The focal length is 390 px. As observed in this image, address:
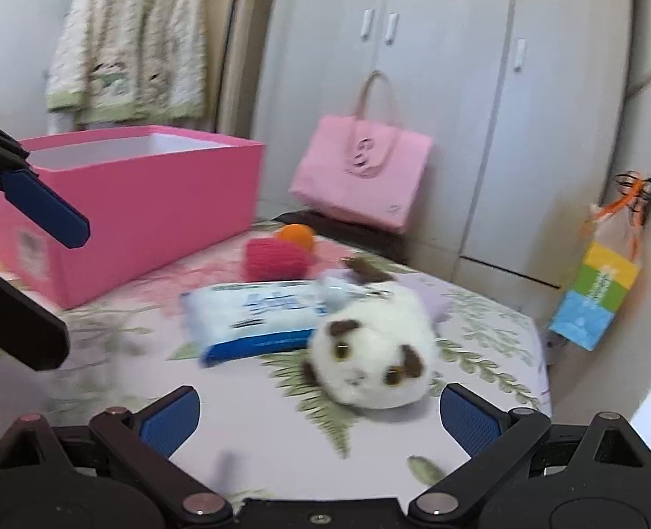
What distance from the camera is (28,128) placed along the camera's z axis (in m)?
1.268

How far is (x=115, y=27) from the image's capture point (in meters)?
0.930

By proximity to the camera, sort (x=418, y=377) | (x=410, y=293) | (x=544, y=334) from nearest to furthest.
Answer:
(x=418, y=377), (x=410, y=293), (x=544, y=334)

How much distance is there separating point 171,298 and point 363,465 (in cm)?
20.7

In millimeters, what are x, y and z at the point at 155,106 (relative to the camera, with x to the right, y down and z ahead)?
(-557, -537, 1158)

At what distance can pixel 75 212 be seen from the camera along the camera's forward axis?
15.6 cm

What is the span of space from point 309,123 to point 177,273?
886 millimetres

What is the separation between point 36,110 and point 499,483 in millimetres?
1886

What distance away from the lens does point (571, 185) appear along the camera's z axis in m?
0.901

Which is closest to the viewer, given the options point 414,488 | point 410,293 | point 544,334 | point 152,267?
point 414,488

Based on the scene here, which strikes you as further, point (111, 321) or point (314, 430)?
point (111, 321)

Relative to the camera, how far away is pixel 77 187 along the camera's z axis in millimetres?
236

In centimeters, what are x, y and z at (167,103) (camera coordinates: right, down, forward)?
(-52.9, -56.0, 119.7)

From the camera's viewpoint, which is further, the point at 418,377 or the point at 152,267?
the point at 152,267

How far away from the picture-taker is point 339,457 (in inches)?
7.55

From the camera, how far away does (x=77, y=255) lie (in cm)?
25.5

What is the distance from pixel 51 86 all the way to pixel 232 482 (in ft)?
3.976

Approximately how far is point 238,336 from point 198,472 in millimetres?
102

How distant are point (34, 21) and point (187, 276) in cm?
164.7

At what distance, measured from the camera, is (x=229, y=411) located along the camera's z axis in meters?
0.208

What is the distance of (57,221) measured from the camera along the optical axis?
15.1 centimetres

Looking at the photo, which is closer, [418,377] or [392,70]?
[418,377]

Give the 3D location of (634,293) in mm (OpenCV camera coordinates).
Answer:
(538, 36, 533)
